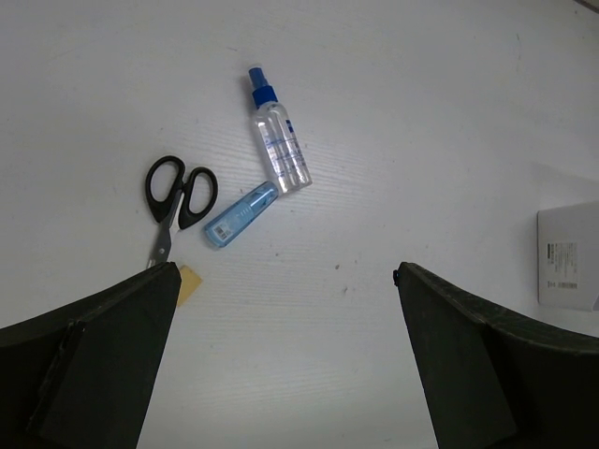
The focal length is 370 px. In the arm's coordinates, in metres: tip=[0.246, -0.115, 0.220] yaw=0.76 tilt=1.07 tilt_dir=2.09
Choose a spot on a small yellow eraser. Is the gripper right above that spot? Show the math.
Small yellow eraser: pixel (190, 280)
Spot straight below the gripper: (206, 276)
Error right in the image ≈ -0.016 m
Error up in the image ≈ -0.004 m
Image right, in the arm's axes = (cos(yaw), sin(yaw)) = (cos(0.76), sin(0.76)) = (0.725, 0.689)
Image up, in the arm's axes = (-sin(yaw), cos(yaw)) = (-0.689, 0.725)
Move = error right × image right + error up × image up = -0.016 × (0.725, 0.689) + (-0.004) × (-0.689, 0.725) = (-0.009, -0.014) m
Target = tip + move = (0.246, -0.115) + (-0.009, -0.014) = (0.237, -0.129) m
Distance to move = √((-0.009)² + (-0.014)²) = 0.017 m
Lined up (within 0.02 m)? 0.017 < 0.02, so yes
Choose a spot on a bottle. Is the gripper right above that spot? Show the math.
Bottle: pixel (275, 135)
Spot straight below the gripper: (206, 276)
Error right in the image ≈ 0.058 m
Error up in the image ≈ 0.137 m
Image right, in the arm's axes = (cos(yaw), sin(yaw)) = (cos(0.76), sin(0.76)) = (0.725, 0.689)
Image up, in the arm's axes = (-sin(yaw), cos(yaw)) = (-0.689, 0.725)
Move = error right × image right + error up × image up = 0.058 × (0.725, 0.689) + 0.137 × (-0.689, 0.725) = (-0.052, 0.139) m
Target = tip + move = (0.246, -0.115) + (-0.052, 0.139) = (0.194, 0.024) m
Distance to move = √((-0.052)² + 0.139²) = 0.148 m
Lined up (within 0.02 m)? 0.148 ≥ 0.02, so no
